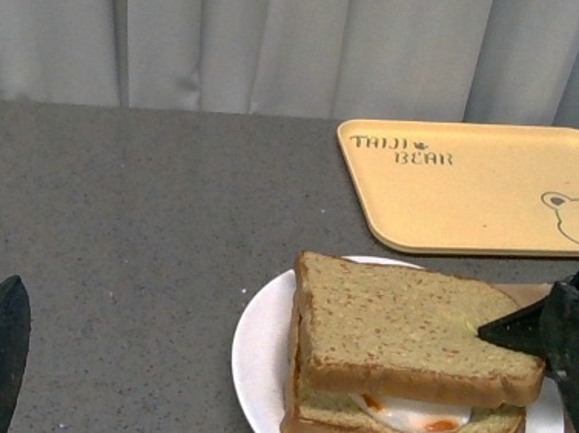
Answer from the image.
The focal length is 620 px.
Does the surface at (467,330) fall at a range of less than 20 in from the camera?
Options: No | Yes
Yes
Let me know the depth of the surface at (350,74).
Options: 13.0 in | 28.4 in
28.4 in
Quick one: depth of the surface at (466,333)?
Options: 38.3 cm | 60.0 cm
38.3 cm
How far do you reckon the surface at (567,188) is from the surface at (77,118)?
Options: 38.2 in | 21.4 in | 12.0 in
21.4 in
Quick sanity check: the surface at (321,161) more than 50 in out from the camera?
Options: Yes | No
No
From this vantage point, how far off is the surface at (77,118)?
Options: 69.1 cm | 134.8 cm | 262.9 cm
69.1 cm
